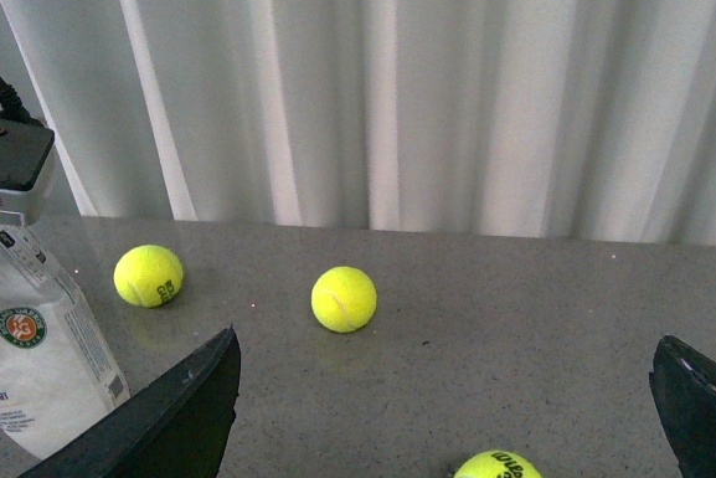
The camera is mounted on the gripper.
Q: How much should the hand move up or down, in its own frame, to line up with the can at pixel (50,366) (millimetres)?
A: Down: 145 millimetres
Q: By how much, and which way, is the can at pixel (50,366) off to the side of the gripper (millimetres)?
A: Left: 216 millimetres
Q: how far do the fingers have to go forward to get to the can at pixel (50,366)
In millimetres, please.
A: 138 millimetres
